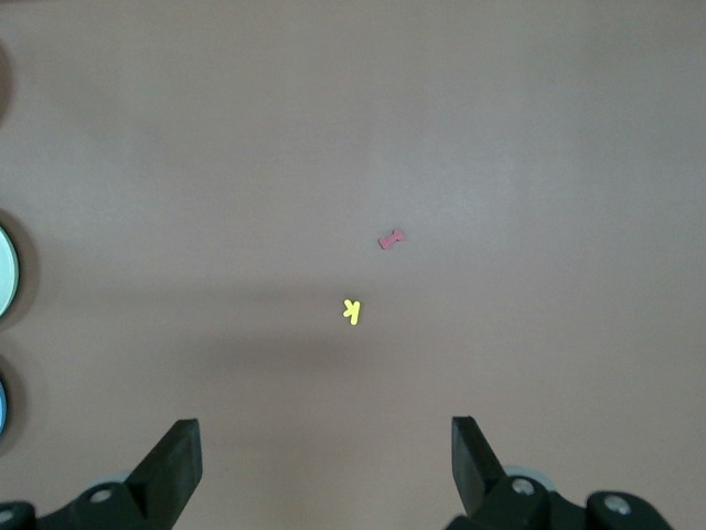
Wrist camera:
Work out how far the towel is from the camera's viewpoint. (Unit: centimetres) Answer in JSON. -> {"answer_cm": null}
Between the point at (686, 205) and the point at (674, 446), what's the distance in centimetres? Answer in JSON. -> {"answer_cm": 33.8}
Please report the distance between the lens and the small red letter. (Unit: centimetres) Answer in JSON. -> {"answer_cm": 59.8}
